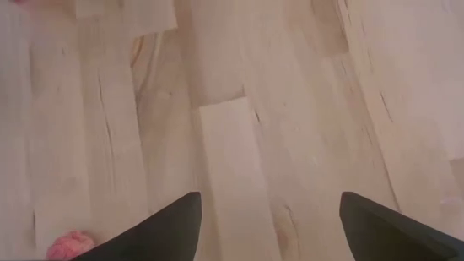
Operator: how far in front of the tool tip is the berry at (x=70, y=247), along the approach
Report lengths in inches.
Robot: Looks like 2.4 in.
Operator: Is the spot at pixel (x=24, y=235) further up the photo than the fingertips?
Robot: No.
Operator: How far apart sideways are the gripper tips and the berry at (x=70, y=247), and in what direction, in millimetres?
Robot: Probably 137 mm left.
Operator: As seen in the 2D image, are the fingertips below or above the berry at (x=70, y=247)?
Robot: The fingertips appear above the berry at (x=70, y=247) in the 2D image.
